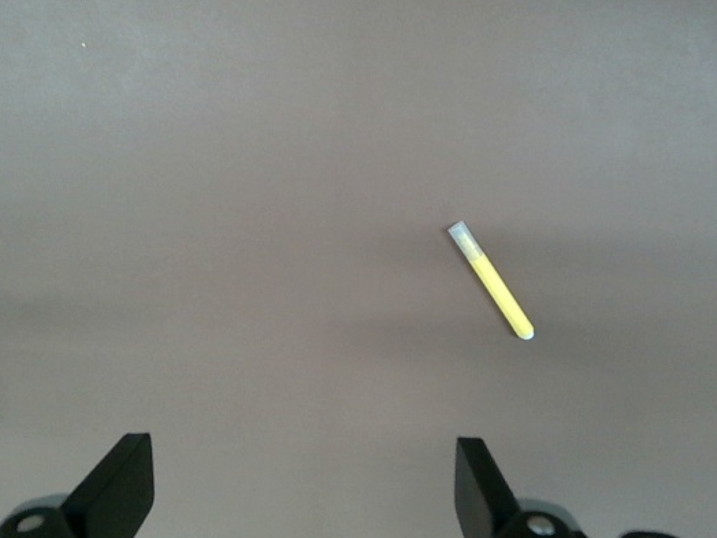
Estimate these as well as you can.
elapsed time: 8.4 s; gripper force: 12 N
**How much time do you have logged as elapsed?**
8.4 s

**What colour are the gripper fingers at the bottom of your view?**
The gripper fingers are black.

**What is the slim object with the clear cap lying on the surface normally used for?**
It looks like a marker or felt-tip pen, which is normally used for drawing, colouring or writing.

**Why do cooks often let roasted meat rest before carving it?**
Resting helps the meat keep more of its juices when it is cut.

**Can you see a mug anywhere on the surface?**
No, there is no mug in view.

**If you stretched a string from the point at (643, 347) straight to the yellow pen seen at (490, 282), how long would it be? Round it.**
Approx. 18 centimetres

